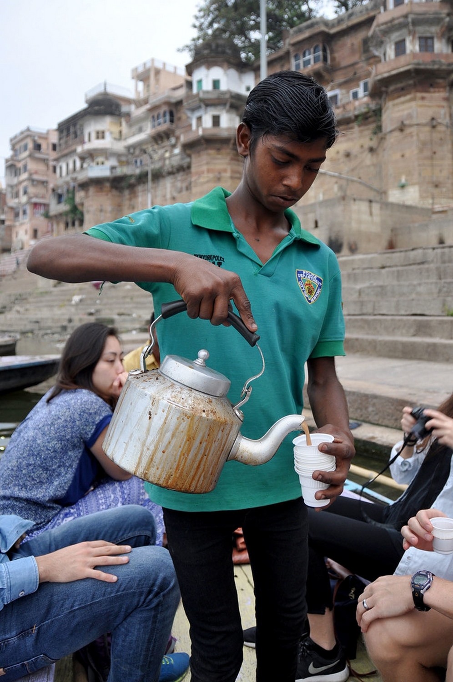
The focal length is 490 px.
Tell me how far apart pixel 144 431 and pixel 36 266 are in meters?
0.44

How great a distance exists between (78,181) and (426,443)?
4550 cm

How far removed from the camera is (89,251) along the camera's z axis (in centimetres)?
108

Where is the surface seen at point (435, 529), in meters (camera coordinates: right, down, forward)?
(0.66, 0.60, 1.57)

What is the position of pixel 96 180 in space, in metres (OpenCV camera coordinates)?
(-11.01, -13.63, 41.94)

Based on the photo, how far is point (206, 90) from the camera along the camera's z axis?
34.0 m

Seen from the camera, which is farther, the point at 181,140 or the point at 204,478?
the point at 181,140

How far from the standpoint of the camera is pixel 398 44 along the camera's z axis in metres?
23.5

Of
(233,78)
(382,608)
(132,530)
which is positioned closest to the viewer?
(382,608)

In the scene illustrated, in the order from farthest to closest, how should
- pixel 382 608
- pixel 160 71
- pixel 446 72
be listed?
pixel 160 71, pixel 446 72, pixel 382 608

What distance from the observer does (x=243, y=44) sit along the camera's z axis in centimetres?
3459

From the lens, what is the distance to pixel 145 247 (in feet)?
4.07

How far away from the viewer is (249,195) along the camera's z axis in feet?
4.75

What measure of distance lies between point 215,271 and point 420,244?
15.7 meters

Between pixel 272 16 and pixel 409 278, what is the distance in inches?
1163

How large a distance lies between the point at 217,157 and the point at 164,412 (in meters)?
34.1

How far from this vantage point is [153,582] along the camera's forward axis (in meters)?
1.66

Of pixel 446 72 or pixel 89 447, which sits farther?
pixel 446 72

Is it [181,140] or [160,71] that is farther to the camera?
[160,71]

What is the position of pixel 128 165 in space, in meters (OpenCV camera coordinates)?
(-8.46, -15.21, 42.91)

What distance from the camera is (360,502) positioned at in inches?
98.7

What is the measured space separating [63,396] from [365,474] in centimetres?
238

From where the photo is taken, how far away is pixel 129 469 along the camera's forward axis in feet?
3.60
